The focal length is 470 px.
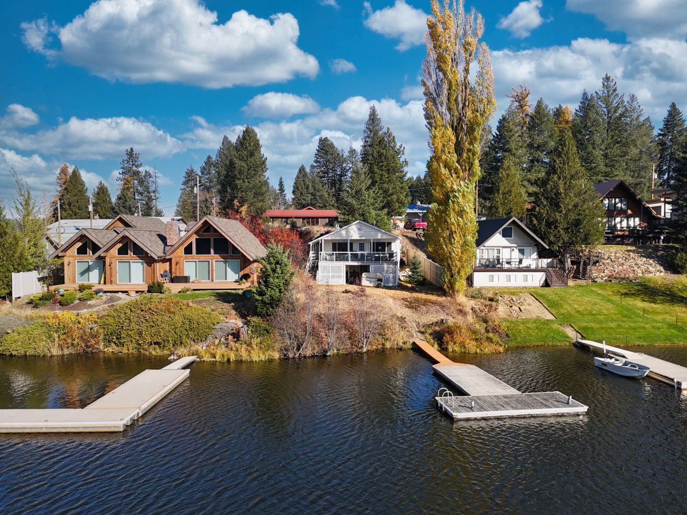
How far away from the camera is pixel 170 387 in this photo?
25065 mm

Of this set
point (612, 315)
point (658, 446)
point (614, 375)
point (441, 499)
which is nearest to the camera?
point (441, 499)

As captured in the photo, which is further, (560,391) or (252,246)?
(252,246)

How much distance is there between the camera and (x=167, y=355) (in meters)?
32.4

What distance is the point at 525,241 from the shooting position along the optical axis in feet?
160

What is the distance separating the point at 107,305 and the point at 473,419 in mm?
29700

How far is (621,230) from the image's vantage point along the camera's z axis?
61.4 metres

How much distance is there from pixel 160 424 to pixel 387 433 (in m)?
9.95

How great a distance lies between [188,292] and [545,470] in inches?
1269

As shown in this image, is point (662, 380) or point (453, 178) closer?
point (662, 380)

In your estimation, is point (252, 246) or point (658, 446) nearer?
point (658, 446)

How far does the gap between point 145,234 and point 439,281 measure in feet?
95.4

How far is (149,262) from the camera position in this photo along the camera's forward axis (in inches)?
1747

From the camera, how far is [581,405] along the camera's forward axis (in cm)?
2207

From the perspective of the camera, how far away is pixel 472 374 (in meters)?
27.3

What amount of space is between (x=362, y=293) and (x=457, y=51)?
2303cm

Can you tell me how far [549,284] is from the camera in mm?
46437

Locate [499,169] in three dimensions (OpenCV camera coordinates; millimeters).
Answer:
(22203, -12575, 66225)

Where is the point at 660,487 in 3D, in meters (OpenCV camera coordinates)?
(10.72, 7.76, 15.62)

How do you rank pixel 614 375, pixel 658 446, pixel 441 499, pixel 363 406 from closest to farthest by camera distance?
1. pixel 441 499
2. pixel 658 446
3. pixel 363 406
4. pixel 614 375

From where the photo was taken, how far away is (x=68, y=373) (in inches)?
1113

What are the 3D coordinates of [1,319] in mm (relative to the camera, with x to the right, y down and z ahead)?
(-25477, 4632, 35386)

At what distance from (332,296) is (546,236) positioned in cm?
2613
